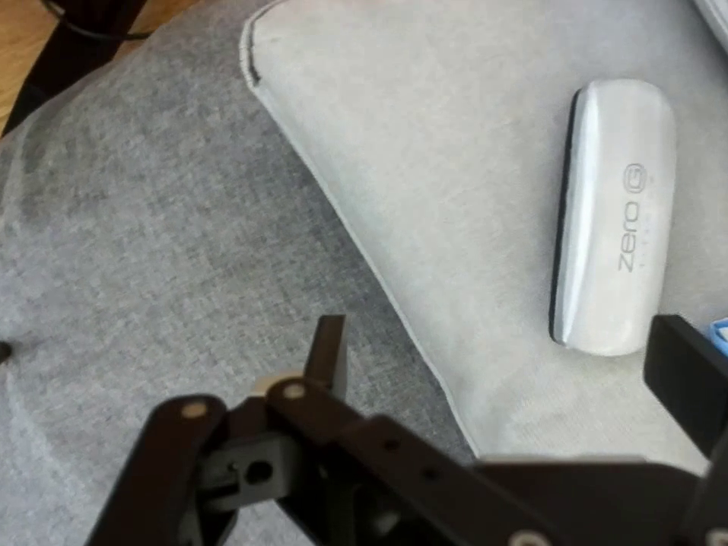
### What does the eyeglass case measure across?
0.065 m, roughly.

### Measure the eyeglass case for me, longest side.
Maybe 0.160 m.

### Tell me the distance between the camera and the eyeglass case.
It's about 0.317 m away.

